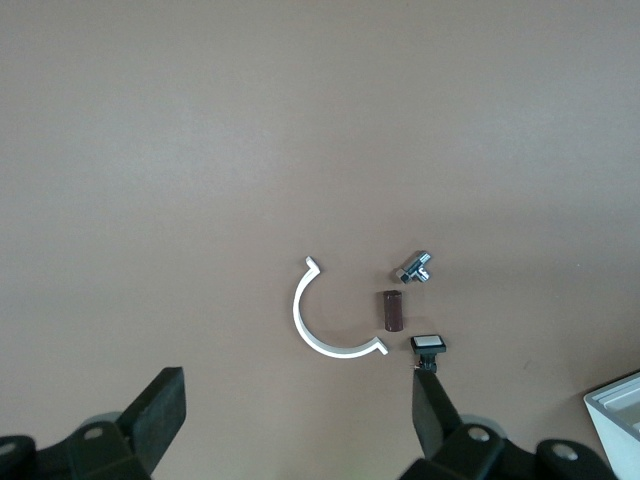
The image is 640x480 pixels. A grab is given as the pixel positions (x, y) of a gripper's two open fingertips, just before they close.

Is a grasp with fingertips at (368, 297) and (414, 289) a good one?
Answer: Yes

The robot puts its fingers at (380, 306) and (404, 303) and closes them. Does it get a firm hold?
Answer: Yes

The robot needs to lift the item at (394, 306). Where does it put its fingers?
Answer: [[378, 309], [406, 308]]

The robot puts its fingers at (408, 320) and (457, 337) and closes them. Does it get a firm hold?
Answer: No

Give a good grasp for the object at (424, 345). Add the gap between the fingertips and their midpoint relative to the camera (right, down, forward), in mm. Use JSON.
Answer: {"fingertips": [[411, 358], [447, 337]], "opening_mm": 69, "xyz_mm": [175, 170, 636]}

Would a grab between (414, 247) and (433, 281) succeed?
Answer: Yes

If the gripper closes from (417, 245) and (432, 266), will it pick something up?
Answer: Yes

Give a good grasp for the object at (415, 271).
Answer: [[405, 257], [429, 281]]

